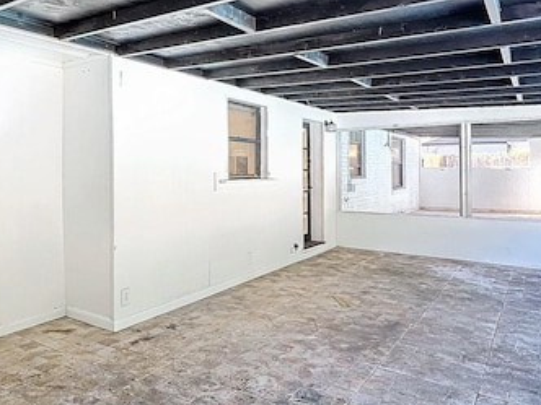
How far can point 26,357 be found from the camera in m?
3.31

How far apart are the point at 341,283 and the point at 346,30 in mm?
3386

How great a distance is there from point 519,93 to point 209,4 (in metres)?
5.07

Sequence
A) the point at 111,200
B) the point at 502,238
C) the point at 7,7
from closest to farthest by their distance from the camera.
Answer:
the point at 7,7, the point at 111,200, the point at 502,238

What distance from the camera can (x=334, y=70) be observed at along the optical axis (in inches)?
197

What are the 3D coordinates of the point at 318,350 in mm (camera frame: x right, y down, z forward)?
(342, 1161, 3865)

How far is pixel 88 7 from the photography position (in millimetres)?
2899

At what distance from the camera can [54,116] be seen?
4.11m

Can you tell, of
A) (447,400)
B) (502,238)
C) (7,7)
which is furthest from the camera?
(502,238)

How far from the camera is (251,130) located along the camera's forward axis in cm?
642

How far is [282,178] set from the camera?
6.88 m

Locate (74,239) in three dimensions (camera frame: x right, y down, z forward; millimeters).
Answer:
(-1876, 359, 4191)

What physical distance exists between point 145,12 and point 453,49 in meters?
2.46

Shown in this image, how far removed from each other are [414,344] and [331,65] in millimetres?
2531

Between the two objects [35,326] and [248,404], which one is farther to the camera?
[35,326]

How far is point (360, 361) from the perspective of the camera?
370 cm

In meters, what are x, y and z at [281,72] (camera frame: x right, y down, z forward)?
(0.08, -1.31, 4.70)

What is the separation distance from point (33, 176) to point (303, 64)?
2759 mm

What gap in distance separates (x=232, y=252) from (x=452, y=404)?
3.03m

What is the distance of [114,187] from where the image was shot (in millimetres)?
3923

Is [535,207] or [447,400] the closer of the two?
[447,400]

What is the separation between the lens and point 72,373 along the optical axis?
3111mm

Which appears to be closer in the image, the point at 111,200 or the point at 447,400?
the point at 447,400
